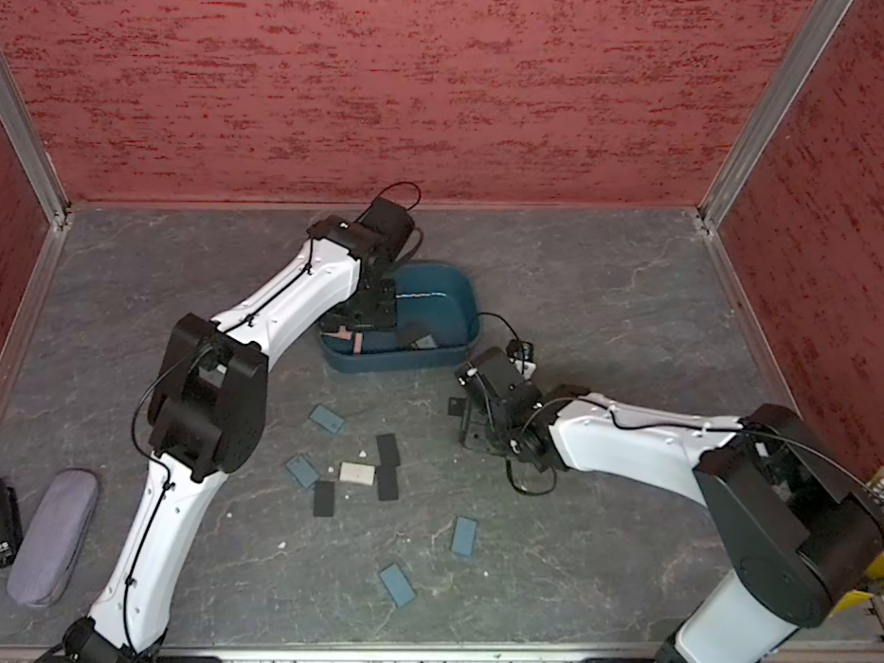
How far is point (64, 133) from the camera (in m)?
1.15
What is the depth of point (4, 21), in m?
0.99
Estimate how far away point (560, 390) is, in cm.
71.1
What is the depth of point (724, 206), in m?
1.23
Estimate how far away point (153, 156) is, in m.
1.19
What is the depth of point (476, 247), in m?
1.19
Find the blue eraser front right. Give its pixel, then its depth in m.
(464, 534), 0.867 m
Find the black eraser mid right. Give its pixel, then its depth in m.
(419, 334), 1.018 m
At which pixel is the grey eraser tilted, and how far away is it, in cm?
(496, 503), 89.6 cm
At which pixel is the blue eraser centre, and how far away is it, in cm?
(300, 467), 91.7 cm
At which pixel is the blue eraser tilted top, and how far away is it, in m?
(329, 420), 0.962 m
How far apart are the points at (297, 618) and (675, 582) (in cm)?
46.0
